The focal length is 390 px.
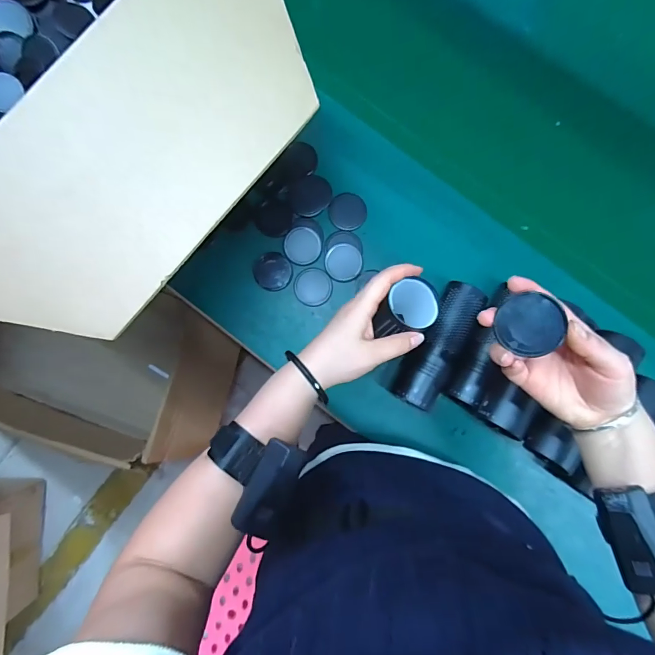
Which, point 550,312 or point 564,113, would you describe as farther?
point 564,113

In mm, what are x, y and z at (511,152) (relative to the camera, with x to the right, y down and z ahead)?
(274, -260, 587)

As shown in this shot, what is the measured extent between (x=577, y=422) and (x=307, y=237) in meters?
0.377

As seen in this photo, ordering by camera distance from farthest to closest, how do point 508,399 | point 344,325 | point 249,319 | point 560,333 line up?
point 249,319 > point 508,399 > point 344,325 > point 560,333

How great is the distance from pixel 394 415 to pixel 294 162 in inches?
14.57

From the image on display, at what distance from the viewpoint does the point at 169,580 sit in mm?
273

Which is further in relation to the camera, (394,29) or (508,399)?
(394,29)

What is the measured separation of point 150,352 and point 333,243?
0.850m

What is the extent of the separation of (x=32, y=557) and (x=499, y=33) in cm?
167.0

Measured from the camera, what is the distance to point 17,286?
311 millimetres

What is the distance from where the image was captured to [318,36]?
582 mm

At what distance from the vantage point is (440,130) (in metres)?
0.606

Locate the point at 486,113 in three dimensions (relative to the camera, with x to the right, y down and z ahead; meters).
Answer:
(0.235, -0.318, 0.586)

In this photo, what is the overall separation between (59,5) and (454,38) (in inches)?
22.37

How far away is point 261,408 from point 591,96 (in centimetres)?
60.7

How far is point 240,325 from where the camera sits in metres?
0.525

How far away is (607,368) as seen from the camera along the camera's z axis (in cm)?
30.2

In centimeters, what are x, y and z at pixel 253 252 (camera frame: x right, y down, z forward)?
(-10.0, -10.1, 53.6)

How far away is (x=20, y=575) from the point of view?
1.112m

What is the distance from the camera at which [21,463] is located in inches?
49.68

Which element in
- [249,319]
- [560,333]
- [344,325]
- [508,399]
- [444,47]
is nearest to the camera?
[560,333]

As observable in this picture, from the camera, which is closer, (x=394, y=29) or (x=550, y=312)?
(x=550, y=312)

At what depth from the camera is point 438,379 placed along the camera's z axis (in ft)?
1.578
